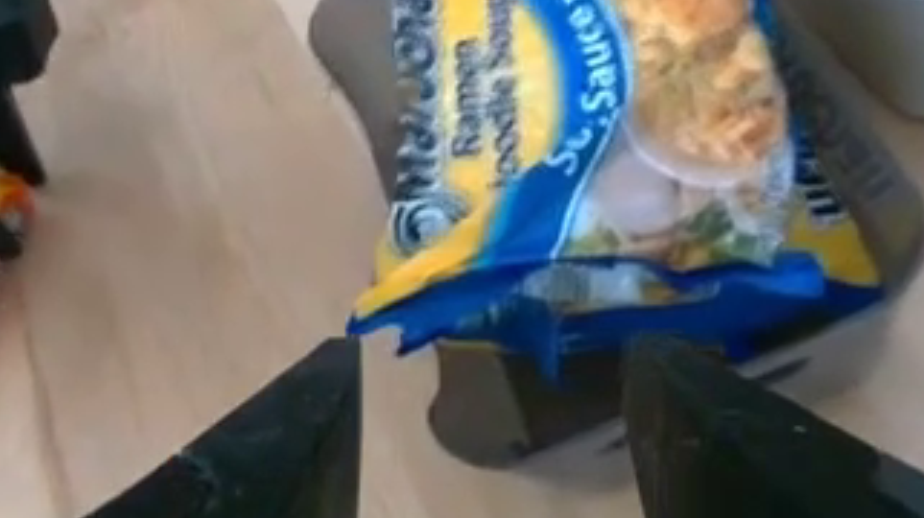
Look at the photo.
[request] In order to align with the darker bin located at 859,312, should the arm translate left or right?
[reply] right
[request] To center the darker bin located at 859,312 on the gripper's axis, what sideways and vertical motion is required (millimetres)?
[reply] right by 103 millimetres, down by 49 millimetres
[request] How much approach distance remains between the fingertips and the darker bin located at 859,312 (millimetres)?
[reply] 111 millimetres
